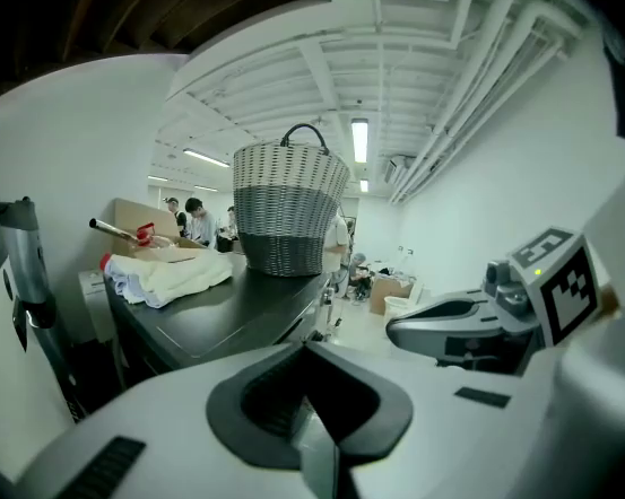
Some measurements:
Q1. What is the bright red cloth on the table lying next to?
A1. The cloth is white, not bright red; it lies beside the woven basket.

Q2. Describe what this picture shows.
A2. A wide-angle view from a robot gripper shows a woven basket and white cloth on a dark table in a white-walled room, with people and cardboard boxes in the background.

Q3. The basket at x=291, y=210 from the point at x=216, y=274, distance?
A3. 0.28 meters

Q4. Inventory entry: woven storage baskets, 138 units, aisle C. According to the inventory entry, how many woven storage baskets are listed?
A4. 138 units

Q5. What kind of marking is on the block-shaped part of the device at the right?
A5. It has black-and-white square markers that look like pixelated codes.

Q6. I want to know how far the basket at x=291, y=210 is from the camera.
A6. 0.50 meters

